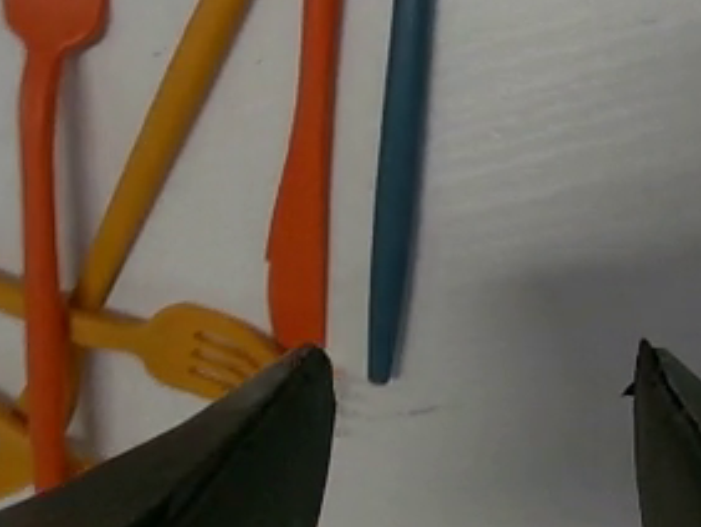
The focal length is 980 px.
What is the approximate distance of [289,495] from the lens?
0.120 meters

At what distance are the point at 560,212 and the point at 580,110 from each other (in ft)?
0.071

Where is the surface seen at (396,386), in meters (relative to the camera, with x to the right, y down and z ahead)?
(0.011, 0.028, 0.224)

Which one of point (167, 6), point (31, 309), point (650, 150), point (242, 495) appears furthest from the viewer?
point (31, 309)

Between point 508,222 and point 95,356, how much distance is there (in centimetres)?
10.8

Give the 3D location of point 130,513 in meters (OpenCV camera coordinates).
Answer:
(-0.018, 0.021, 0.087)

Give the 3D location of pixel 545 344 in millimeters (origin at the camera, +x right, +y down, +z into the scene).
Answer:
(43, 18, 209)

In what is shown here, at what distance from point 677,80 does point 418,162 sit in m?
0.056

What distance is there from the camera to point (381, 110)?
0.666 ft

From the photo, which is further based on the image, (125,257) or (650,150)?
(125,257)

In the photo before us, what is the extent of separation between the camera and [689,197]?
188 mm

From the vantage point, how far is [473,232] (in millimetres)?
206

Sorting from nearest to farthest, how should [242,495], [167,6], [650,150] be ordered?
[242,495] < [650,150] < [167,6]

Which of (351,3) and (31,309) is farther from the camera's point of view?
(31,309)

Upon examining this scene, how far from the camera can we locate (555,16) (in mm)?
185

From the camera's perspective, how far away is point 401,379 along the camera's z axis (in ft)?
0.733

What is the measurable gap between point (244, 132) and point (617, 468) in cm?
11.1

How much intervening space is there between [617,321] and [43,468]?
141 mm

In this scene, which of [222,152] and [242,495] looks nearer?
[242,495]

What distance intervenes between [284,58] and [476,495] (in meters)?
0.108

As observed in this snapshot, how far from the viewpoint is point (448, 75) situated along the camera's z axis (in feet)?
0.642

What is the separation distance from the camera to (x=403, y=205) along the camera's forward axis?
20.7cm

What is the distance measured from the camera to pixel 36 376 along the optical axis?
9.34 inches
